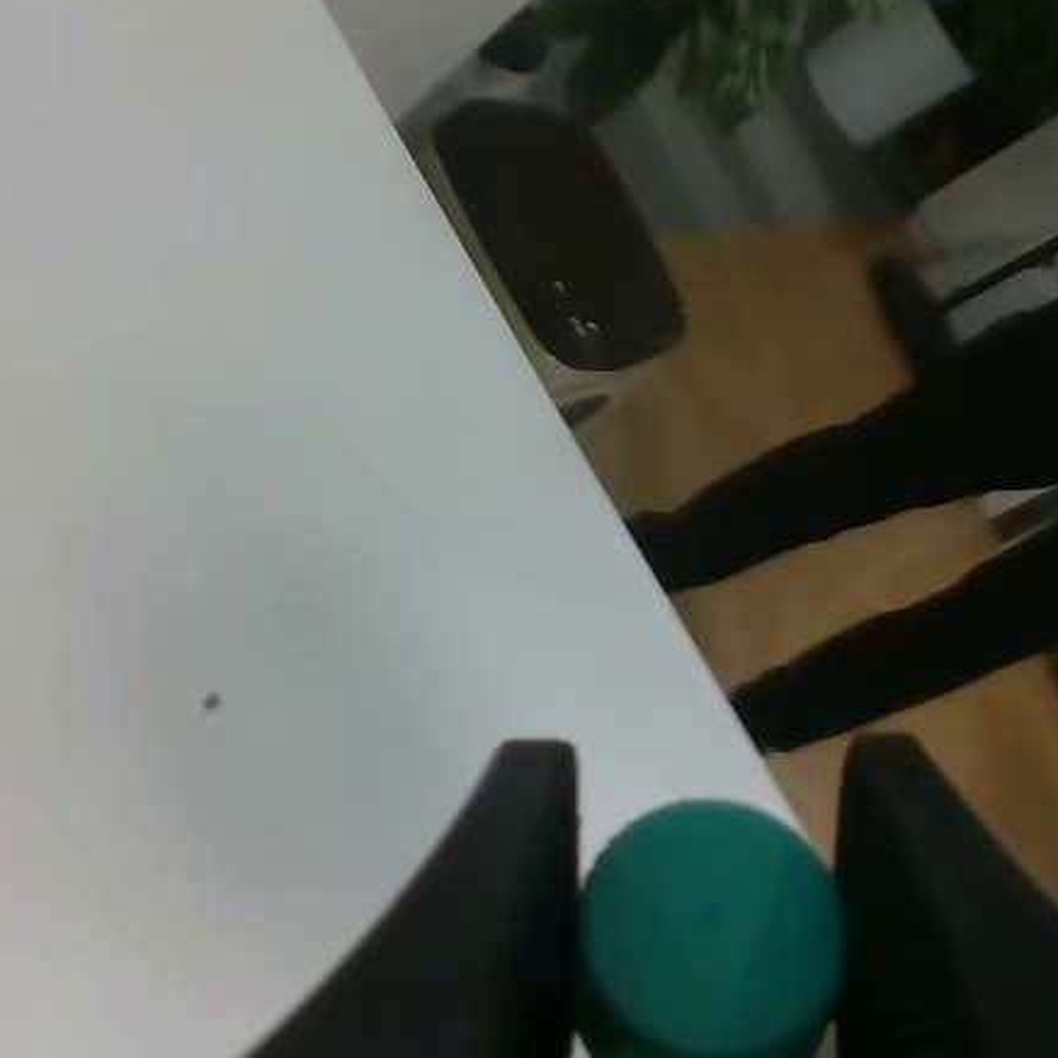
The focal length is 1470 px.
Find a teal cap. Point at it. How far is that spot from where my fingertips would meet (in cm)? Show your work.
Where the fingertips would meet: at (707, 843), depth: about 12.4 cm
Teal cap: at (709, 906), depth: about 10.8 cm
Forward = object depth - fingertip depth = 10.8 - 12.4 = -1.6 cm
Right of the fingertips: about 0.0 cm
Down from the fingertips: about 0.1 cm
Straight-line distance = sqrt(forward^2 + right^2 + down^2) = sqrt((-1.6)^2 + 0.0^2 + 0.1^2) = 1.6 cm
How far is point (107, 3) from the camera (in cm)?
60.7
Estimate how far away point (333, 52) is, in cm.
73.4
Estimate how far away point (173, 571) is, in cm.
48.6
